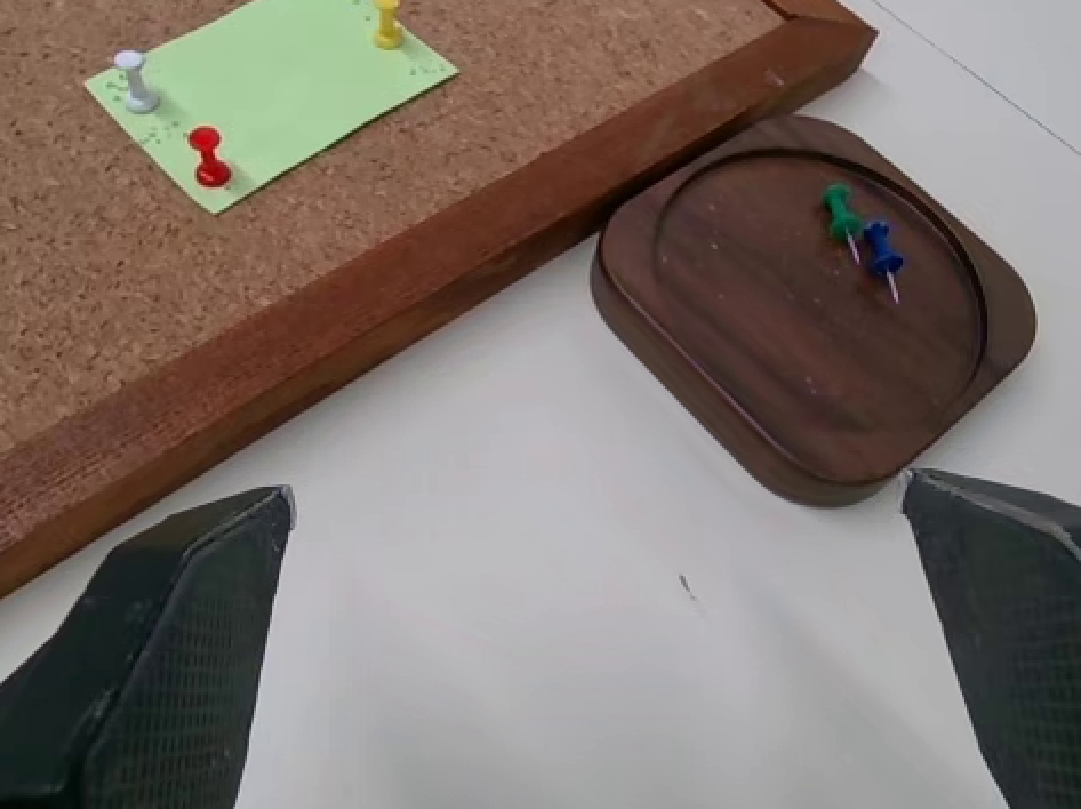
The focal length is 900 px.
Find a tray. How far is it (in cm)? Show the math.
Position in the image: (711, 311)
Edges: (686, 168), (943, 435)
Size in the image = sqrt((943 - 686)**2 + (435 - 168)**2) = 371 px
Physical size ~ 8.7 cm
Distance from the camera = focal length * physical size / size in the image = 900 * 8.7 / 371 = 21.1 cm
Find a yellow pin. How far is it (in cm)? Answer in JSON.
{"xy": [387, 17], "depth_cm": 22.3}
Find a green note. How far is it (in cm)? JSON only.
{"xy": [273, 81], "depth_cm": 21.9}
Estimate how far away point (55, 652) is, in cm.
6.5
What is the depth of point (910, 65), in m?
0.267
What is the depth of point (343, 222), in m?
0.202
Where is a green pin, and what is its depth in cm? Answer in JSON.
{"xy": [846, 215], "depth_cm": 21.9}
